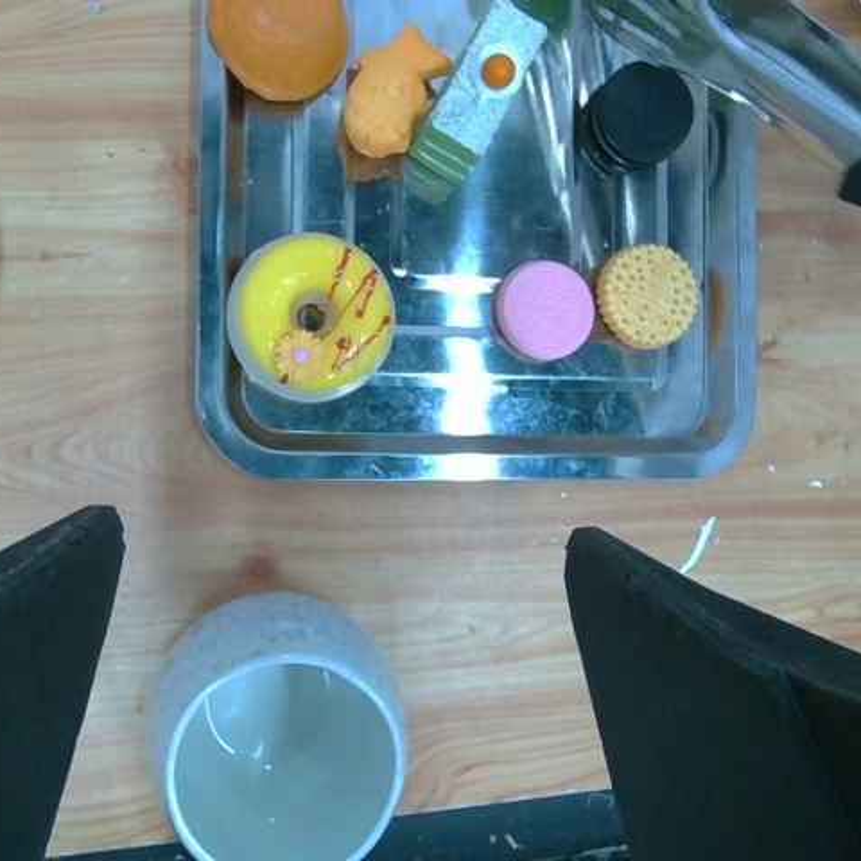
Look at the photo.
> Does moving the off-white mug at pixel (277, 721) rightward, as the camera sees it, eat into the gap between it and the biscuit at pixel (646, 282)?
yes
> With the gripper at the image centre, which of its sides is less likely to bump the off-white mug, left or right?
right
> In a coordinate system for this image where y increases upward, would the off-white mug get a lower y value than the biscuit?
yes
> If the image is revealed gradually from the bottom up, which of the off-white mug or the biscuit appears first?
the off-white mug
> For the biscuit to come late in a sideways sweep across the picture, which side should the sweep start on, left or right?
left
